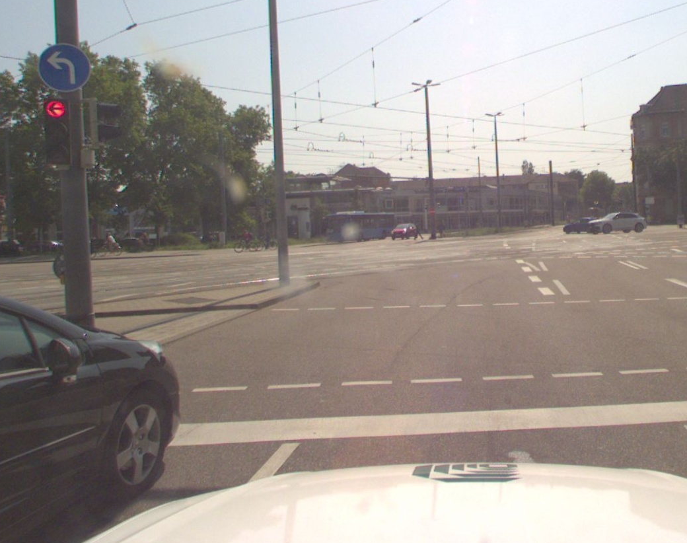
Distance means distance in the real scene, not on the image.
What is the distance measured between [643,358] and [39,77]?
800 centimetres

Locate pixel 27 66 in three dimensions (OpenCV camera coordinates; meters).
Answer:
(-3.78, -2.52, 8.55)

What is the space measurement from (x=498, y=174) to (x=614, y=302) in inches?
2619

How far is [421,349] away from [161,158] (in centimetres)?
7547

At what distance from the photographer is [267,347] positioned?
8589 mm

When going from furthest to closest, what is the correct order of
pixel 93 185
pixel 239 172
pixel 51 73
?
pixel 239 172 > pixel 93 185 > pixel 51 73

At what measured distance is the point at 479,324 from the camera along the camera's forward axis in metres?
9.65

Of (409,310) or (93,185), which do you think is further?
(93,185)

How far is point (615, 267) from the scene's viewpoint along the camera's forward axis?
18889 mm

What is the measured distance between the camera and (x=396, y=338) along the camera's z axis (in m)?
8.69

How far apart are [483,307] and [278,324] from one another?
3.76m

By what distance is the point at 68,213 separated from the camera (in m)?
76.1

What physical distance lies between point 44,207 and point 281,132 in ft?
159

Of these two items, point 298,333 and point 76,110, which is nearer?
point 298,333

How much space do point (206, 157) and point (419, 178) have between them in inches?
1006

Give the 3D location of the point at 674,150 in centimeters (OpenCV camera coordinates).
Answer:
(4061, -1444, 7172)

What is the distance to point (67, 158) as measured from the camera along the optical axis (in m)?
62.0

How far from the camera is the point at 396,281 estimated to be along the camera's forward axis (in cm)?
1737

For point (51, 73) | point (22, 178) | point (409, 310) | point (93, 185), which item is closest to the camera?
point (51, 73)

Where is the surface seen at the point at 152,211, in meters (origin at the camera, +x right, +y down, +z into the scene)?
(-15.97, -5.38, 59.68)

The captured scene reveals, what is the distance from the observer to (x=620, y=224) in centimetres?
4790

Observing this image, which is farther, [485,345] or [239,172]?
[239,172]

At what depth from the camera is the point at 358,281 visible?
17.6 metres
